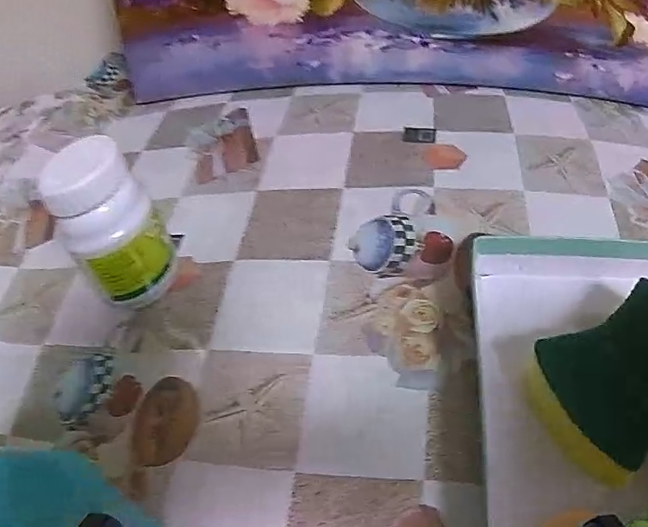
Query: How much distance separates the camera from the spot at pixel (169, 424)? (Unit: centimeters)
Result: ~26.7cm
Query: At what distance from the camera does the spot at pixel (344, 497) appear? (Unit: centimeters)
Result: ~22.8cm
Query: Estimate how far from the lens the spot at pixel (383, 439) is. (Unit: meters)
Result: ~0.244m
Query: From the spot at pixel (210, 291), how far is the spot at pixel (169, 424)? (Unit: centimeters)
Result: ~9.1cm
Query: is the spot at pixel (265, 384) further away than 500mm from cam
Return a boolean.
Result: false
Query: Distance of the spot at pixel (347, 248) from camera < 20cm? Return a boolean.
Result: false
